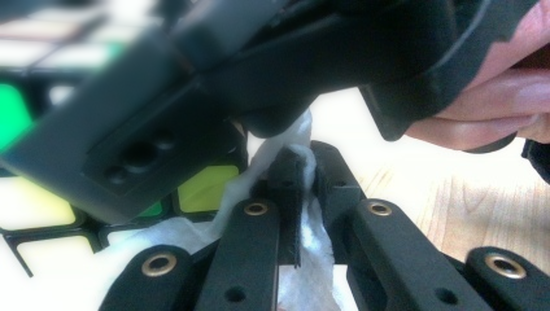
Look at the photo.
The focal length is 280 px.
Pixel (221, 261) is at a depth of 6.4 cm.
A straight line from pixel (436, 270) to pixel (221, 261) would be 4.7 cm long.
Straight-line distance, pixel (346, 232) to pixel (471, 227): 13.1 cm.
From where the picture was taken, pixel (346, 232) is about 9.1 cm away.
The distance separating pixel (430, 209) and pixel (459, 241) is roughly 2.4 cm.
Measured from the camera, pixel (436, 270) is 6.0 cm away.
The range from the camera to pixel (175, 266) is 6.4 cm.
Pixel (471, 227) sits 17.4 cm from the camera.
